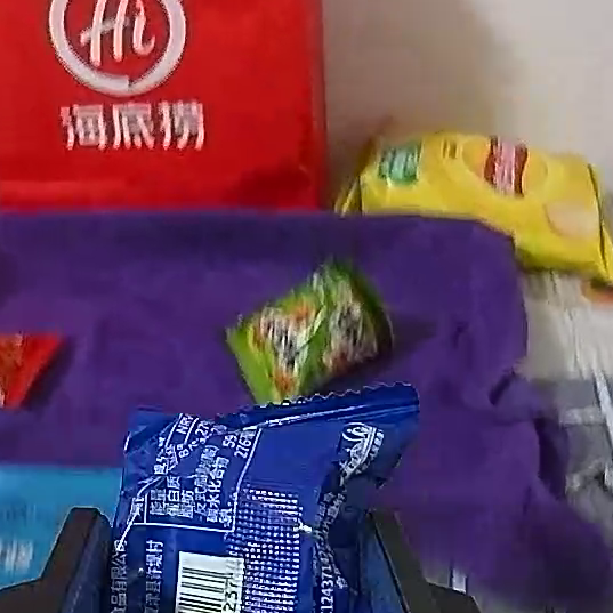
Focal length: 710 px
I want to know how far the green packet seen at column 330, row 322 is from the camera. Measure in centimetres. 33.1cm
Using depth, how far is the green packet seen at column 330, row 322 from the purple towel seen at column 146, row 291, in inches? 5.4in
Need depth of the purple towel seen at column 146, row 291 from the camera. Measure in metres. 0.426m
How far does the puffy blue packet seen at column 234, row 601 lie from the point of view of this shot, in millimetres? 102mm
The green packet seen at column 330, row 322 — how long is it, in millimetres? 78mm
